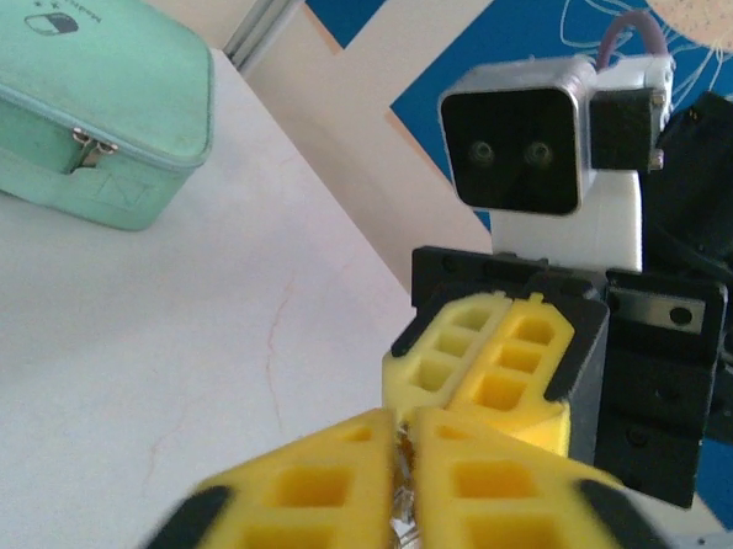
Should the gripper go up or down in the onboard camera view so it's aimed squarely at the mint-green pouch?
Answer:
up
How far should the hand move laterally to line up with the mint-green pouch?
Answer:
left 21.6 centimetres
Along the gripper's pointing direction, how far is the fingertip plane from the mint-green pouch?
Answer:
30.4 centimetres
